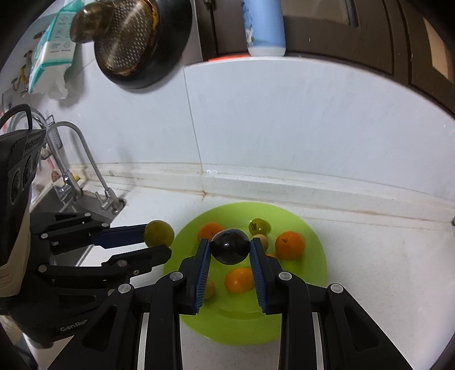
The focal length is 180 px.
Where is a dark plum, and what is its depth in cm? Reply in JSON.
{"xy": [229, 247], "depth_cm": 11.4}
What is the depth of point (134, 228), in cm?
14.1
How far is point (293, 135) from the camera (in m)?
0.24
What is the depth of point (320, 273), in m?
0.18
